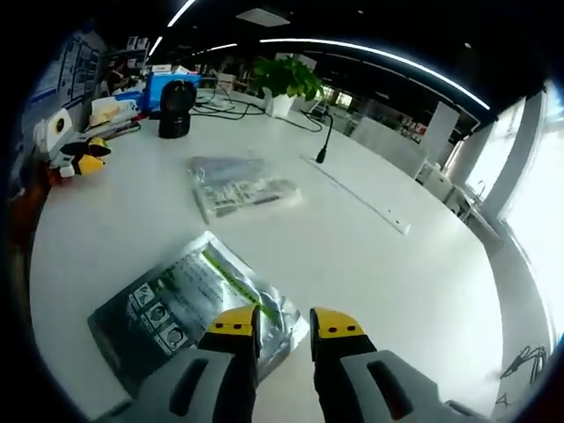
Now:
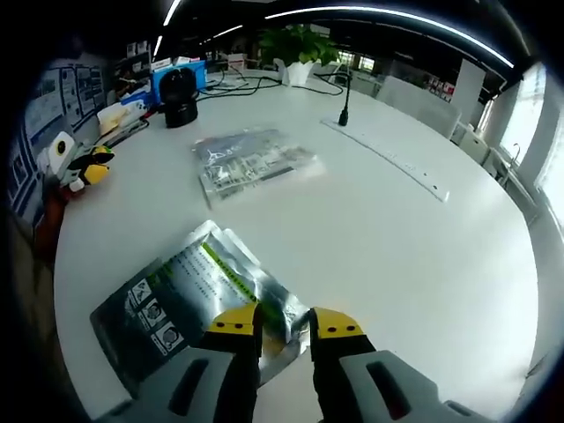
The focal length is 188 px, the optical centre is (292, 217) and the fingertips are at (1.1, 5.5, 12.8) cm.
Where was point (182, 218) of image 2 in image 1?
[180, 228]
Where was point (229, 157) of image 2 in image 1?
[223, 178]
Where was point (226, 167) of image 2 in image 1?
[222, 188]
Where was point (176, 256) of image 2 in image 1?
[178, 263]
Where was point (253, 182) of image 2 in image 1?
[246, 205]
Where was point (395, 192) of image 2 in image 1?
[363, 225]
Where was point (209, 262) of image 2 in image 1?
[210, 268]
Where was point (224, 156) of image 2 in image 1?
[217, 176]
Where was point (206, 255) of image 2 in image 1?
[207, 262]
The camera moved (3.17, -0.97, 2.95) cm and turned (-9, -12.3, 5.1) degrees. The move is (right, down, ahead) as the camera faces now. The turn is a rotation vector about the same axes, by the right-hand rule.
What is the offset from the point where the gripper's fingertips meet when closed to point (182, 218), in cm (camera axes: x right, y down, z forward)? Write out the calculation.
In image 1: (180, 228)
Lens distortion: large, but it has little effect on this depth
Without the rotation = (180, 228) rotated by (9, 12.3, -5.1) degrees = (229, 206)
Disparity in x = 229 − 182 = 47 px
Pixels from centre = 229 − 292 = -63 px
Depth = (focal length × move right − pixels from centre × move ahead) ÷ disparity = (188 × 3.17 − (-63) × 2.95) ÷ 47 = (595.96 − (-185.85)) ÷ 47 = 781.81 ÷ 47 = 16.6 cm
Right of the camera ≈ -11.0 cm
Down from the camera ≈ 0.2 cm
Offset = (right, down, depth) − fingertips = (-11.0, 0.2, 16.6) − (1.1, 5.5, 12.8) = (-12.1, -5.3, 3.8) cm
Between the fingers? no
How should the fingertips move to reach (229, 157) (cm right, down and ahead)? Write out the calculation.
In image 1: (223, 178)
Lens distortion: small
Without the rotation = (223, 178) rotated by (9, 12.3, -5.1) degrees = (260, 154)
Disparity in x = 260 − 229 = 31 px
Pixels from centre = 260 − 292 = -32 px
Depth = (focal length × move right − pixels from centre × move ahead) ÷ disparity = (188 × 3.17 − (-32) × 2.95) ÷ 31 = (595.96 − (-94.4)) ÷ 31 = 690.36 ÷ 31 = 22.3 cm
Right of the camera ≈ -8.1 cm
Down from the camera ≈ -7.7 cm
Offset = (right, down, depth) − fingertips = (-8.1, -7.7, 22.3) − (1.1, 5.5, 12.8) = (-9.2, -13.2, 9.5) cm
Between the fingers? no
